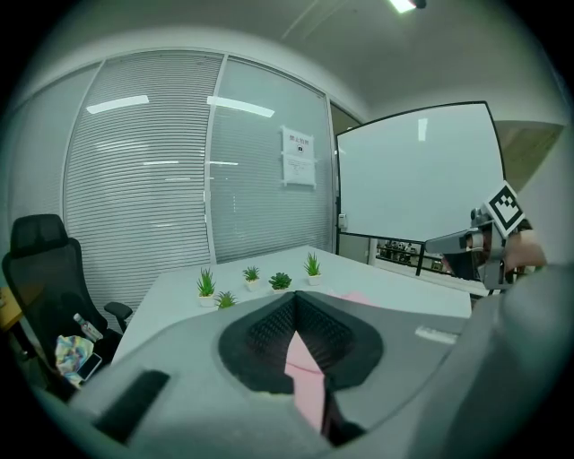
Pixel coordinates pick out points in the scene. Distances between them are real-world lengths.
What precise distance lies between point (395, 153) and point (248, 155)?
1.009m

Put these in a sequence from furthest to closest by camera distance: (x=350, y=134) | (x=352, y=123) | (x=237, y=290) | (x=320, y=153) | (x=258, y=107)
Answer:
(x=352, y=123) → (x=320, y=153) → (x=350, y=134) → (x=258, y=107) → (x=237, y=290)

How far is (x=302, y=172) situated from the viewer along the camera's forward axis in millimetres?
1070

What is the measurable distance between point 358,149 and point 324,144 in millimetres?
392

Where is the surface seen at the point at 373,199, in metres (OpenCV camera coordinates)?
(0.610, -0.205, 0.901)

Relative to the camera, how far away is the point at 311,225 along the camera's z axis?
119.9cm

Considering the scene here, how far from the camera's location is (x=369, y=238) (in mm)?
1942

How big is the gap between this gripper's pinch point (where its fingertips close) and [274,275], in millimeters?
525

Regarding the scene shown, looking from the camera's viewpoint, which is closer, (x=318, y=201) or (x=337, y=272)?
(x=337, y=272)

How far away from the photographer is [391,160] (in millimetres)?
752

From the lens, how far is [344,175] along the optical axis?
1.058 m

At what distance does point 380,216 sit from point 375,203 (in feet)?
0.329

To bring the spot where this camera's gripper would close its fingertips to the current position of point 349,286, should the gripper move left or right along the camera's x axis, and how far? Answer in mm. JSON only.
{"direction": "right", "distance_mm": 218}

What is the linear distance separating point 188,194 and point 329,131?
139.8 centimetres

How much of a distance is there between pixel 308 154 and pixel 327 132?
43.8 centimetres

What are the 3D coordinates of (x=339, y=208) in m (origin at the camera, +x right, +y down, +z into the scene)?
(0.423, -0.164, 1.140)

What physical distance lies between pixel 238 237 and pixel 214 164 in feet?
1.600

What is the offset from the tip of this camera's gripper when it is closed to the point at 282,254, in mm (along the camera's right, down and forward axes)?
(-62, 129, 787)

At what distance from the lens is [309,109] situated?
3.493 ft

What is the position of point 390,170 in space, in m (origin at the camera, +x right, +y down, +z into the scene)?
(0.686, -0.390, 0.771)

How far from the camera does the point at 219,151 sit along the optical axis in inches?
28.75

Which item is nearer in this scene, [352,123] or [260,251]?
[260,251]

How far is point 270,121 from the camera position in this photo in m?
0.880

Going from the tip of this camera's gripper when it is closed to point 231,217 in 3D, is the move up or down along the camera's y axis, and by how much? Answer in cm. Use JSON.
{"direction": "up", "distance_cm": 11.6}

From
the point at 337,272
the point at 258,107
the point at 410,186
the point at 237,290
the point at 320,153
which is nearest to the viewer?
the point at 237,290

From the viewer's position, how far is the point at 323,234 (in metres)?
1.295

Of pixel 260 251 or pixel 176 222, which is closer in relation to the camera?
pixel 176 222
